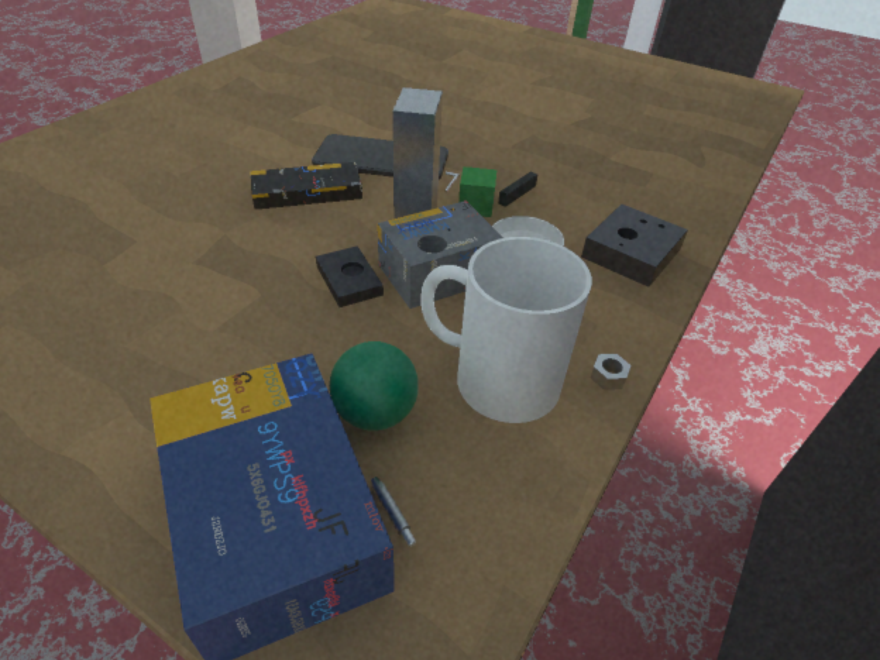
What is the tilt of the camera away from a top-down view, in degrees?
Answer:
46
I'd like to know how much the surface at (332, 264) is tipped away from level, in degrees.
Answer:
1
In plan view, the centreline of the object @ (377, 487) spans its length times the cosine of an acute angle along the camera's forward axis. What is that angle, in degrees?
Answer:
33
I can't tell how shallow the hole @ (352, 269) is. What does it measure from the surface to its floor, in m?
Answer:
0.005
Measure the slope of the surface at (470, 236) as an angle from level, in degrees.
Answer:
0
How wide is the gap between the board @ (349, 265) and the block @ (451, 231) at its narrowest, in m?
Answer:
0.013
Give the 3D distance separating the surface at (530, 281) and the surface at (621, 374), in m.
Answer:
0.102
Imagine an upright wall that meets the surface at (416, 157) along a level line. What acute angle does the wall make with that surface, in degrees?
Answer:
0
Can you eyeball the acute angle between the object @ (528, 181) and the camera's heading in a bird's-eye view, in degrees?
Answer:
38
